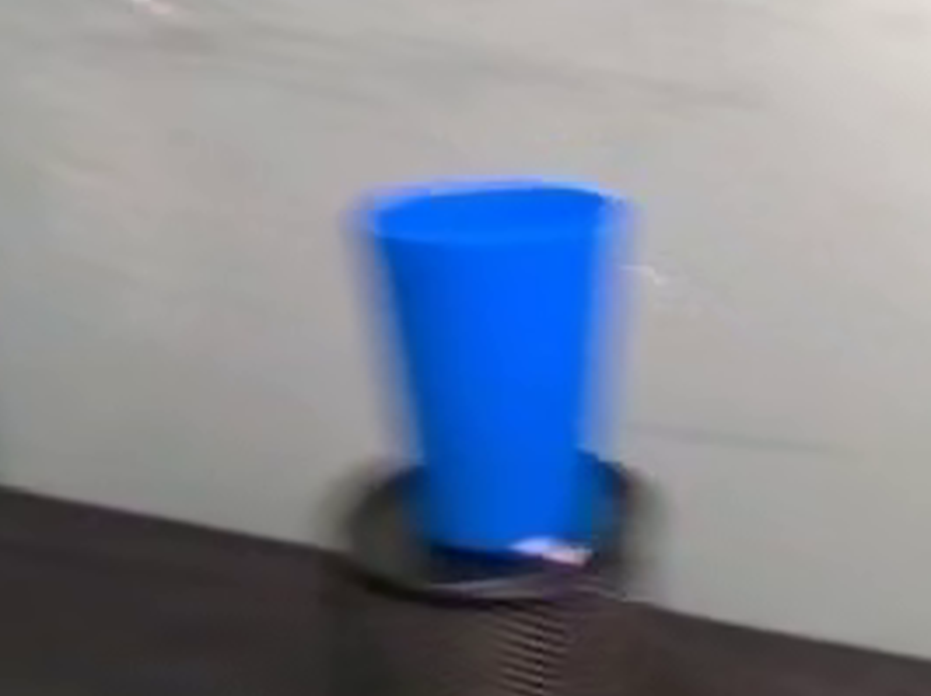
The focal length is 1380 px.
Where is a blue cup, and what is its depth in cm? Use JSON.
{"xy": [498, 267], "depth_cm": 30.5}
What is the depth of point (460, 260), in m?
0.305
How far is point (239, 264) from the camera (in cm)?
87.1
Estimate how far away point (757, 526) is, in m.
0.770
